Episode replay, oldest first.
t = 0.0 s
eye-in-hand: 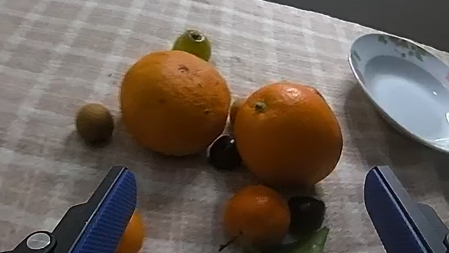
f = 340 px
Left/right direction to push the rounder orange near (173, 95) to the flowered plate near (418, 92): right.
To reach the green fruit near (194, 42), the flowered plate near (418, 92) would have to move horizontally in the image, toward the left.
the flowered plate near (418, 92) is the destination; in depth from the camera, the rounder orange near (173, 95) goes farther
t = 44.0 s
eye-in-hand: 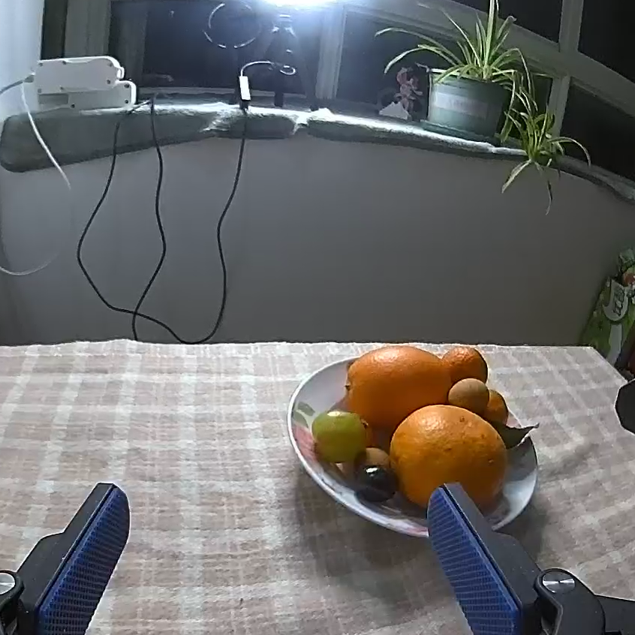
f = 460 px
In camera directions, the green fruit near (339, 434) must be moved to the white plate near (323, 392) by 0.4 centimetres left, 2.2 centimetres up and 6.2 centimetres forward.
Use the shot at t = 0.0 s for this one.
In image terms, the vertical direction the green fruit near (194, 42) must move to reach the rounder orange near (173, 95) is down.
